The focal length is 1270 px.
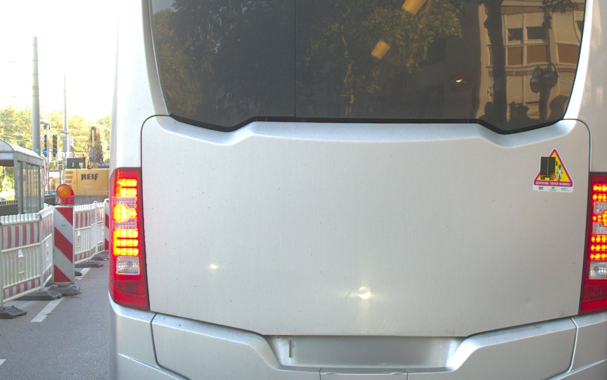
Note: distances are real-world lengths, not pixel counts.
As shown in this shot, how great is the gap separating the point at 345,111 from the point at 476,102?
627mm

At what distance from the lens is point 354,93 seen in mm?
6070

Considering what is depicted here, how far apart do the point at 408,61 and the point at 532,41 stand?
597mm

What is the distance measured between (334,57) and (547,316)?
1.60 meters

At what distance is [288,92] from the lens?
6.01 metres

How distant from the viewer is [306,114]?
608 cm

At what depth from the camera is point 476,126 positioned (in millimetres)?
6092

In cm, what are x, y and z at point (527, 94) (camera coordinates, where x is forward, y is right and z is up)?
(614, 108, 45)

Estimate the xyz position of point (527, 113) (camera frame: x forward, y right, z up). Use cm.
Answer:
(612, 108, 36)

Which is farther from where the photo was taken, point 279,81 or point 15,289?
point 15,289

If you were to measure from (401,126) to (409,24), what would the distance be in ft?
1.59

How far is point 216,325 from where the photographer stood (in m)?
6.09

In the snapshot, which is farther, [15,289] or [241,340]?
[15,289]

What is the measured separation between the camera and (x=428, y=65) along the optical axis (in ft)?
19.9

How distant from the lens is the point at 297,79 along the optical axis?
6.09 metres

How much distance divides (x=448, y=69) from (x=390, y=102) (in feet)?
1.02

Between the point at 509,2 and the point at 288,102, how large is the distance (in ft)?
3.82

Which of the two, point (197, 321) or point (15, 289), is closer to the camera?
point (197, 321)

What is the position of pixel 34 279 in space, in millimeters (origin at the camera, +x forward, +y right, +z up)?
(15399, -3258, -1074)

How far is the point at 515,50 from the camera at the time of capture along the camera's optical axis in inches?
239

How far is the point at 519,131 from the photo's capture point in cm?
608
